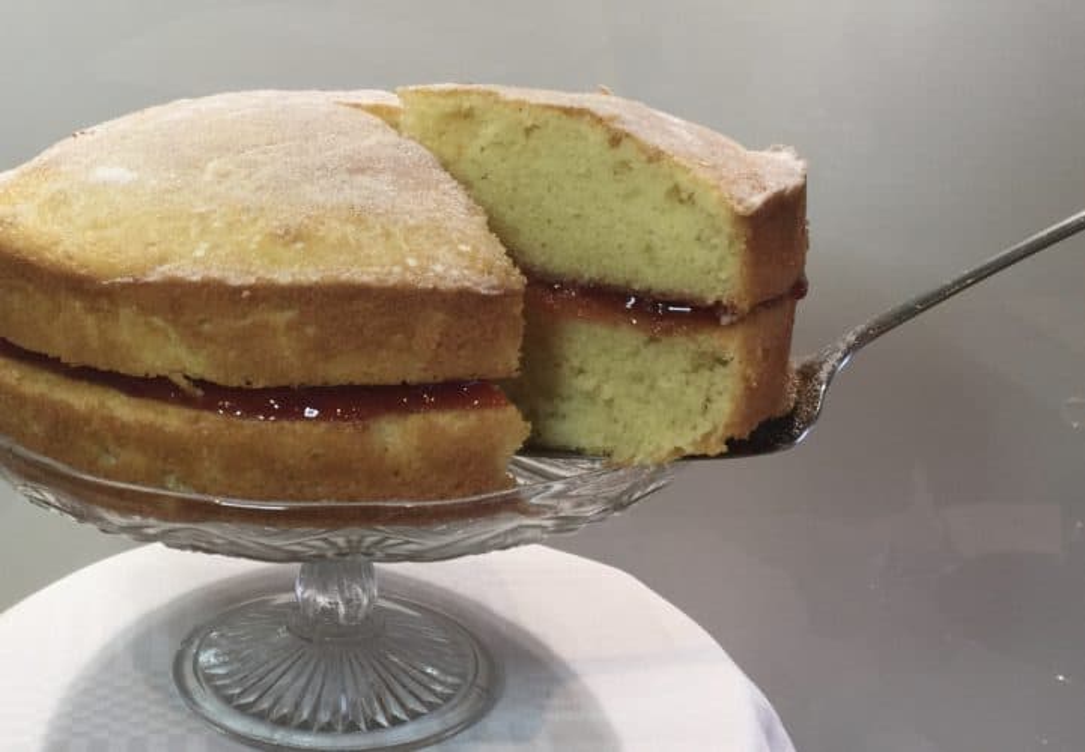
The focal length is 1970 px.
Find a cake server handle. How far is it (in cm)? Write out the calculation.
Location: (957, 285)
Edges: (834, 348), (1084, 215)
Span in the image = √((1084 - 834)² + (348 - 215)²) = 283 px
True span ≈ 8.5 cm
Distance from the camera = focal length × true span / span in the image = 1970 × 8.5 / 283 = 59.2 cm
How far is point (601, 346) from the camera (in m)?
0.568
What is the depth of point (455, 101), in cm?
58.6
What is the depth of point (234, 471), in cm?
49.8
